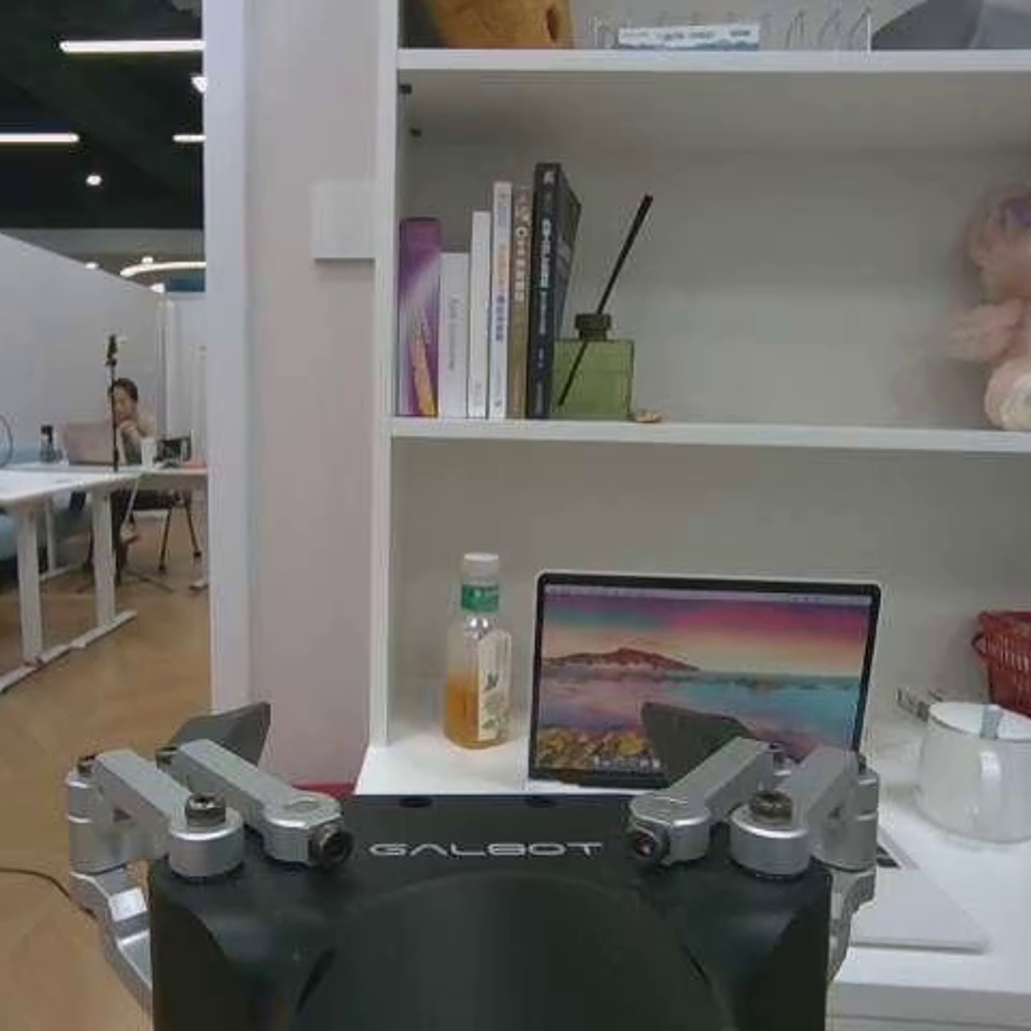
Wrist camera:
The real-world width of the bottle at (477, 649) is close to 7 cm.
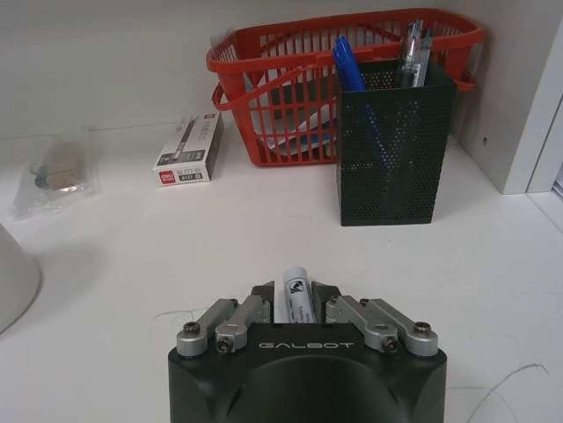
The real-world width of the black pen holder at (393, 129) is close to 7 cm.
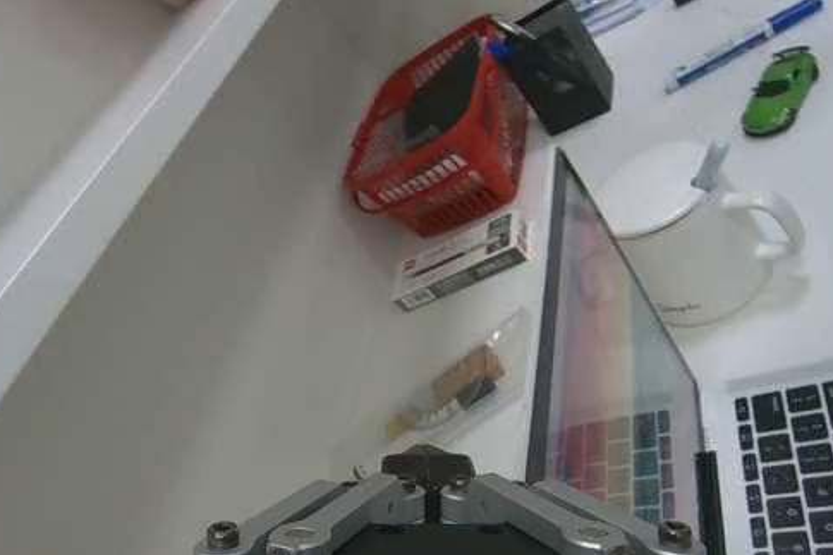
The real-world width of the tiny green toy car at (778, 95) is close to 4 cm.
